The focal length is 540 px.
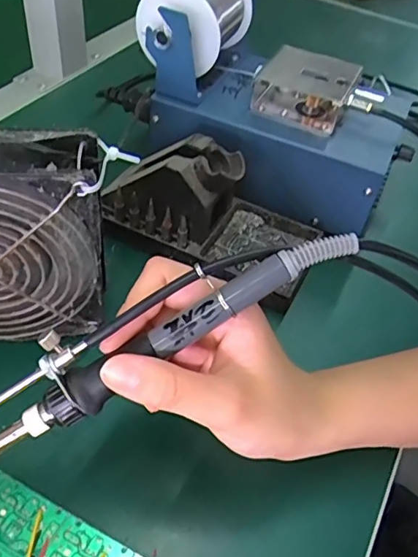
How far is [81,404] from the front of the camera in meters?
0.221

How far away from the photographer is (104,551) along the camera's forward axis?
237mm

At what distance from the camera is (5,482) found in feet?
0.824

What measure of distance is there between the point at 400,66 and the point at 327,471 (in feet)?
2.100

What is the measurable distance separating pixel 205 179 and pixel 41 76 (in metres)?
0.279

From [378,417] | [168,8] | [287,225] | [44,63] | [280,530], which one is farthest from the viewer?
[44,63]

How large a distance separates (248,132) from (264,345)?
0.632 ft

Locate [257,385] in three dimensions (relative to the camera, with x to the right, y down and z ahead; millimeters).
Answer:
(21, 46, 230)

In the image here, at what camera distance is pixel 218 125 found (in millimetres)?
387

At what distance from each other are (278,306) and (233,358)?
121mm

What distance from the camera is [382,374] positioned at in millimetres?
279

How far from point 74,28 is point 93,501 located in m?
0.426

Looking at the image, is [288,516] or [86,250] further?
[288,516]

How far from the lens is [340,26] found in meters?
0.709

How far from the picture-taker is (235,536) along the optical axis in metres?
0.310

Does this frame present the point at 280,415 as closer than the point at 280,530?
Yes

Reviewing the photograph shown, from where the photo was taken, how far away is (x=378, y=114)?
0.385 meters

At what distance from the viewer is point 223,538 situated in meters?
0.310

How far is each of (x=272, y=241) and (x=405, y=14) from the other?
2.683 ft

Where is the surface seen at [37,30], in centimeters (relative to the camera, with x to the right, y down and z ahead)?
(-16.4, -23.8, 50.5)

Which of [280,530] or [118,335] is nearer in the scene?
[118,335]

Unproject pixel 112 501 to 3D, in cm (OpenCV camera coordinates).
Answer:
(-5.7, 13.0, 31.4)

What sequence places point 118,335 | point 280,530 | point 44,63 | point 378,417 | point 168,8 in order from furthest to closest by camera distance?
point 44,63 → point 168,8 → point 280,530 → point 378,417 → point 118,335
